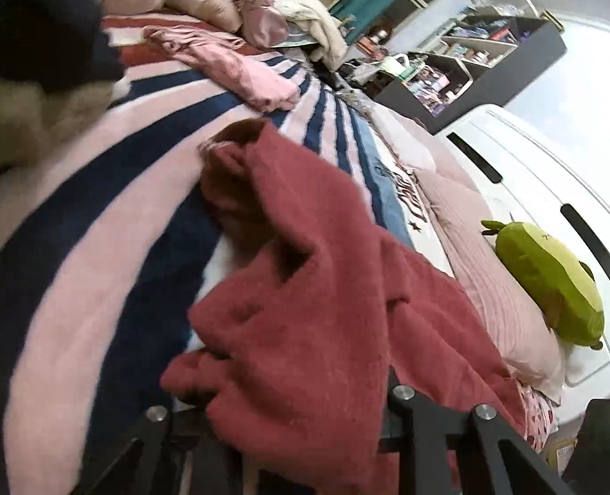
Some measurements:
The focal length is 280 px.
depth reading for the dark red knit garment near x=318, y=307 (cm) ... 9
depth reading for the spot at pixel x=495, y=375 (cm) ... 21
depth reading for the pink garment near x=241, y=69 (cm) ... 33
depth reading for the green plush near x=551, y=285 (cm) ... 39
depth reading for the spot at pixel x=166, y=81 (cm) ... 25
